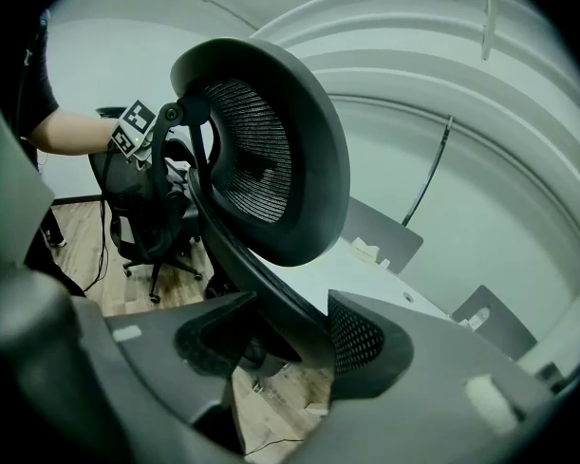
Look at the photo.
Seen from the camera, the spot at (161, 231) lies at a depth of 660 mm.
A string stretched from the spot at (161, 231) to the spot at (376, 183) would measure 1412 mm.
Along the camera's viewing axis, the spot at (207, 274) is 1099 mm out.
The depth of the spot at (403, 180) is 773 mm.
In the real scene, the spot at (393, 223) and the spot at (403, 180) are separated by 422 mm, point to point.
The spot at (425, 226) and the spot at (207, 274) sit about 1671 mm from each other.
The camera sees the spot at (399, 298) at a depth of 507 mm.
